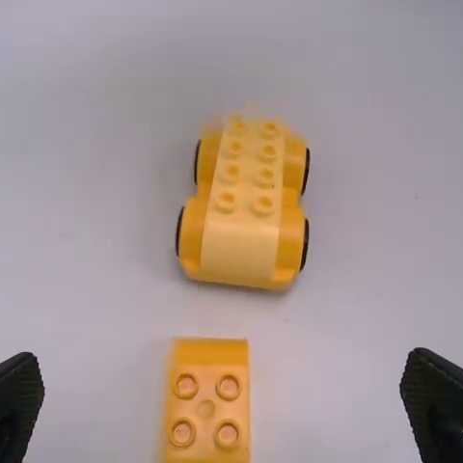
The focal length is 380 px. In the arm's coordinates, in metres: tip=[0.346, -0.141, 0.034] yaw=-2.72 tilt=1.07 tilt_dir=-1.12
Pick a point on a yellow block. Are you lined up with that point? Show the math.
Yellow block: pixel (206, 401)
Going straight down, the gripper lands at: (232, 407)
Gap right in the picture ≈ -0.009 m
Gap up in the picture ≈ 0.002 m
Picture right, in the arm's axes = (cos(yaw), sin(yaw)) = (cos(-2.72), sin(-2.72)) = (-0.912, -0.409)
Picture up, in the arm's axes = (-sin(yaw), cos(yaw)) = (0.409, -0.912)
Move = gap right · picture right + gap up · picture up = -0.009 · (-0.912, -0.409) + 0.002 · (0.409, -0.912) = (0.009, 0.002) m
New position = tip + move = (0.346, -0.141) + (0.009, 0.002) = (0.355, -0.139) m
Distance to move = √(0.009² + 0.002²) = 0.009 m
Lined up (within 0.02 m)? 0.009 < 0.02, so yes
